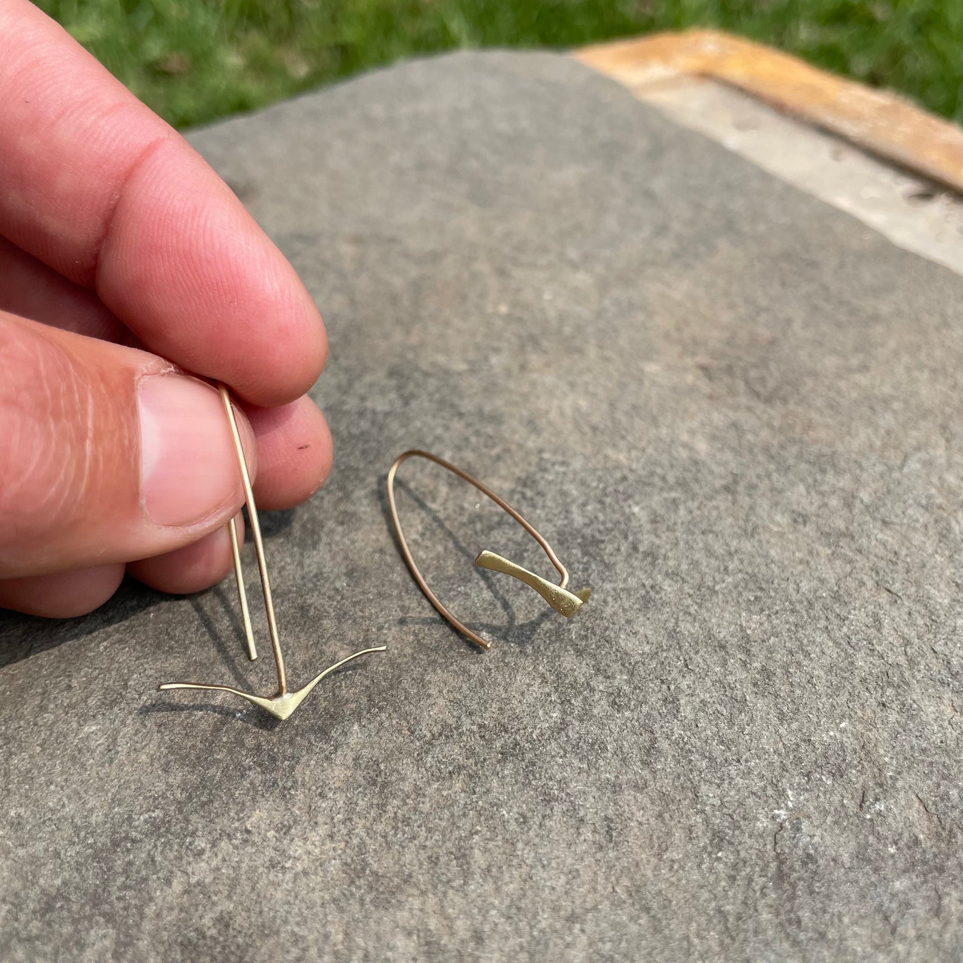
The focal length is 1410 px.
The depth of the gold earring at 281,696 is 13.4 cm.
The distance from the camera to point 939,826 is 12.8 cm.
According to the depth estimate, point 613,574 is 14.7 cm from the camera.
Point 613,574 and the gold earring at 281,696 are 3.7 cm apart.
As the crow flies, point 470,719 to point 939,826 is 4.4 cm.
